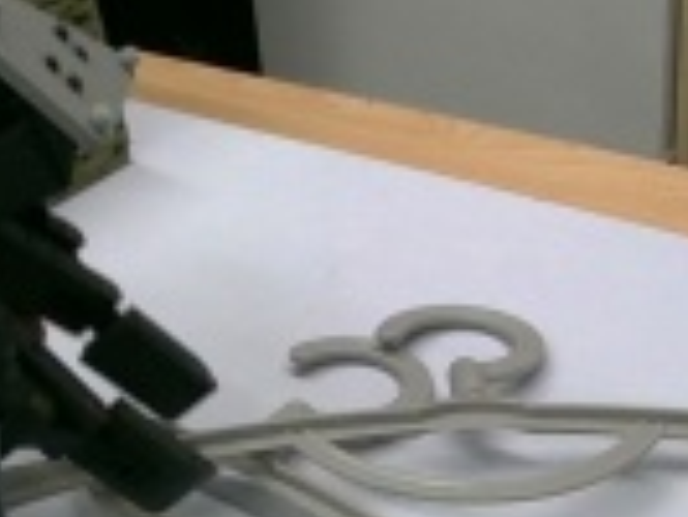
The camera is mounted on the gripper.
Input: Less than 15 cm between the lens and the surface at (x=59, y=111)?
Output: Nope.
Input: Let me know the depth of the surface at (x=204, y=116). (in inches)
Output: 27.3 in.
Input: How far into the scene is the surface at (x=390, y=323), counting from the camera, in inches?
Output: 17.7 in.
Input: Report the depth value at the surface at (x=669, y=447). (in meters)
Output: 0.372 m.
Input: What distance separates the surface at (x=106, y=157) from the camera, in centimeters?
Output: 59.7 cm.
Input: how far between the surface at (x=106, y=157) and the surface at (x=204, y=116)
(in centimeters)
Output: 10.8 cm.
